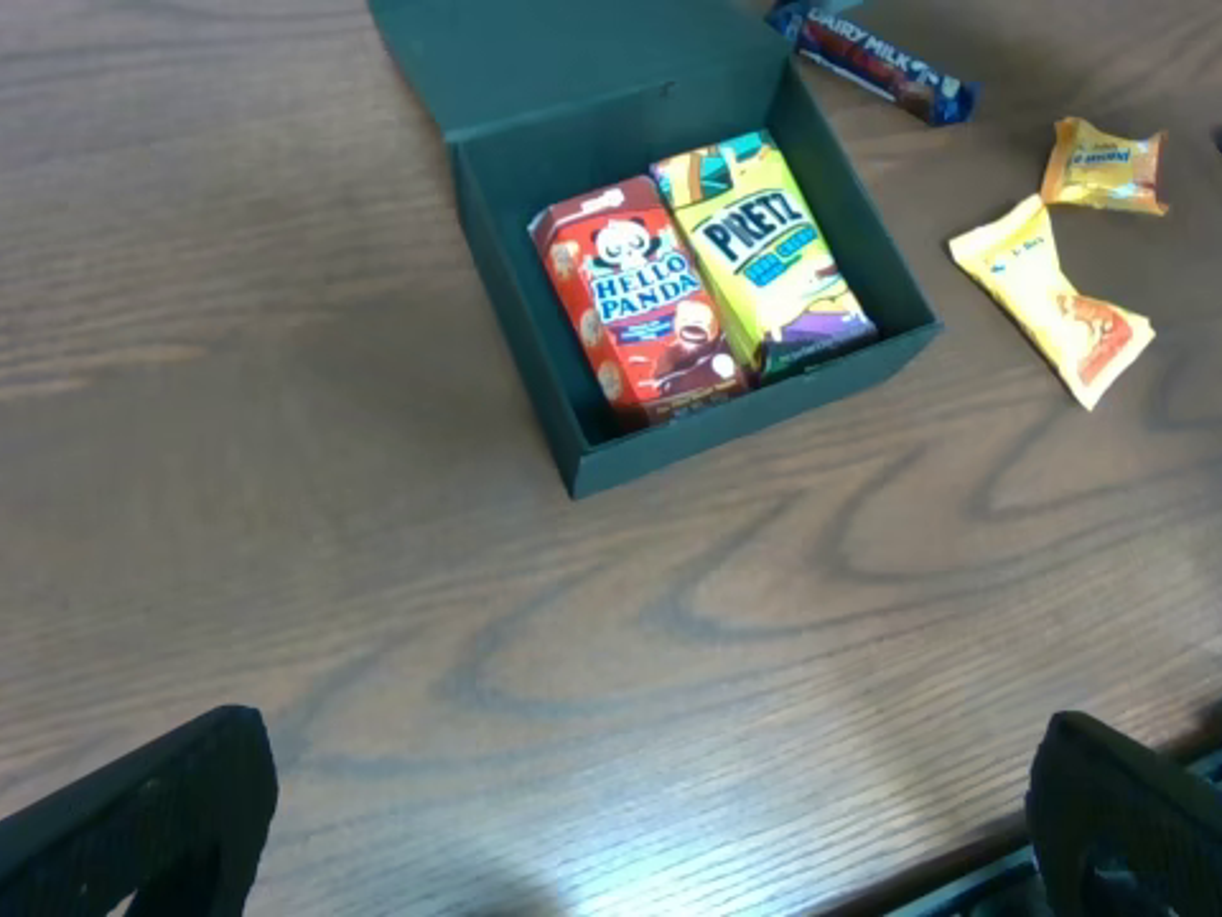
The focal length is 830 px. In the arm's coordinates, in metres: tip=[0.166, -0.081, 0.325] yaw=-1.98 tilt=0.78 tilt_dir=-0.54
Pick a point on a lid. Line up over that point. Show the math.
Lid: at (505, 59)
Spot straight below the gripper: (555, 734)
Gap right in the image ≈ -0.045 m
Gap up in the image ≈ 0.352 m
Image right, in the arm's axes = (cos(yaw), sin(yaw)) = (cos(-1.98), sin(-1.98)) = (-0.398, -0.917)
Image up, in the arm's axes = (-sin(yaw), cos(yaw)) = (0.917, -0.398)
Move = gap right * image right + gap up * image up = -0.045 * (-0.398, -0.917) + 0.352 * (0.917, -0.398) = (0.341, -0.099) m
Target = tip + move = (0.166, -0.081) + (0.341, -0.099) = (0.507, -0.180) m
Length of the move = sqrt(0.341^2 + (-0.099)^2) = 0.355 m
Already lined up (within 0.02 m)? 0.355 >= 0.02, so no
